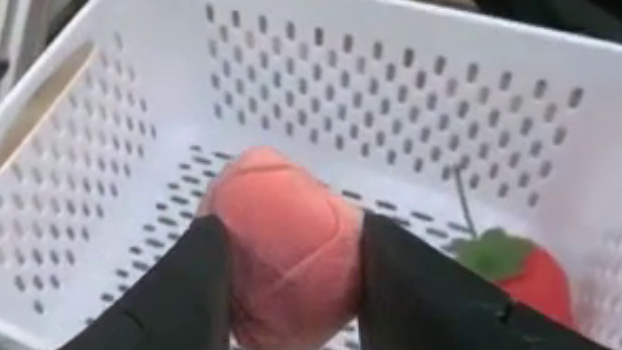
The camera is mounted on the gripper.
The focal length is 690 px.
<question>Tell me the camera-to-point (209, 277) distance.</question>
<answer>8.2cm</answer>
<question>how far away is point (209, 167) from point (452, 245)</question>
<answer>10.1cm</answer>
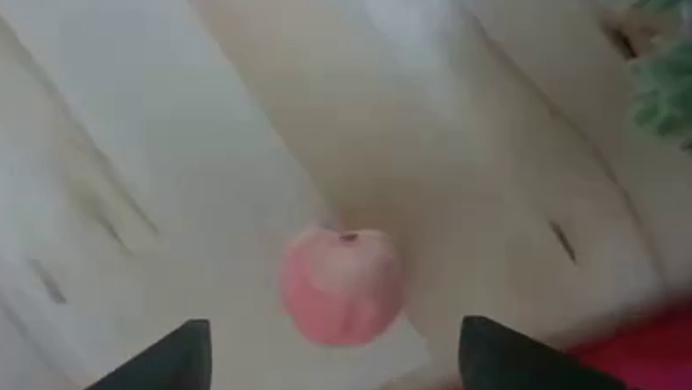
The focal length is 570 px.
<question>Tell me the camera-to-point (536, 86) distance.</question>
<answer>14.7cm</answer>
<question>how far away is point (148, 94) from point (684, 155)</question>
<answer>13.6cm</answer>
